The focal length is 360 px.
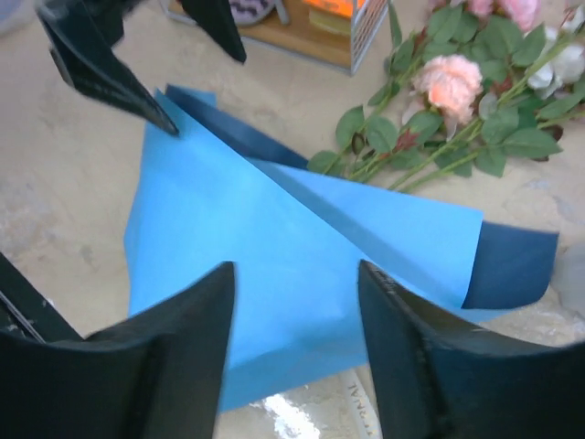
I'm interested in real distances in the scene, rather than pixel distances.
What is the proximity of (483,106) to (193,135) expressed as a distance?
0.30 m

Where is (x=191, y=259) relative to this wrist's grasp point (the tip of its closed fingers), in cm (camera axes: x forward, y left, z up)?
(14.4, 8.7, -1.0)

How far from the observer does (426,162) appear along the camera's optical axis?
40.4 cm

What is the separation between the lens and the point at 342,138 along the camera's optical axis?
425 millimetres

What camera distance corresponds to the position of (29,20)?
21.95 inches

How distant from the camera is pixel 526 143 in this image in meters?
0.37

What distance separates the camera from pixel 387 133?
391 mm

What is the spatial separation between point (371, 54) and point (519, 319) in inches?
14.25

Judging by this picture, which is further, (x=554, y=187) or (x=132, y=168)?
(x=132, y=168)

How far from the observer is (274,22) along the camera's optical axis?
0.48m

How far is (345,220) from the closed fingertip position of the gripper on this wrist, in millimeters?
206

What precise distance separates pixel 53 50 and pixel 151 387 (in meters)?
0.26

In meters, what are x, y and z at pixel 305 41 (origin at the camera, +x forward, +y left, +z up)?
(0.472, -0.008, 0.242)

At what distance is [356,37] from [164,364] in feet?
1.44

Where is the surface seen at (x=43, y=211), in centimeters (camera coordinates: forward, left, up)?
(46.2, 33.3, 1.8)

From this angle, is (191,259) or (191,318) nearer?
(191,318)

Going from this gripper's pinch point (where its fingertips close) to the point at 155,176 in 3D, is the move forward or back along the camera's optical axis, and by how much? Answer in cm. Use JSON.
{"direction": "forward", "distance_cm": 16.5}

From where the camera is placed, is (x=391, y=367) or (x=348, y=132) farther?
(x=348, y=132)

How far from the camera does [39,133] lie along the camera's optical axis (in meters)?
0.50

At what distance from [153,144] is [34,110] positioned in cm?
32.9

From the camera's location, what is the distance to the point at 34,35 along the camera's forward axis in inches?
21.63

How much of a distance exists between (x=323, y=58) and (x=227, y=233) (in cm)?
29.9

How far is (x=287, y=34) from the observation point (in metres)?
0.48

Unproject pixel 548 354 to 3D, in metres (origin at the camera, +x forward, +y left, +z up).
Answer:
(0.041, -0.028, -0.015)

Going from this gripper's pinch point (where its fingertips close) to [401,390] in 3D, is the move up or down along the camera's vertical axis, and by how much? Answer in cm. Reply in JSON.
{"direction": "down", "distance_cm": 2.2}

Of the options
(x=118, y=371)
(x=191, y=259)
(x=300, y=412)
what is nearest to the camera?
(x=118, y=371)

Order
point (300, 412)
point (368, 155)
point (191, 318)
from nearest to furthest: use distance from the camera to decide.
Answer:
point (191, 318) → point (300, 412) → point (368, 155)
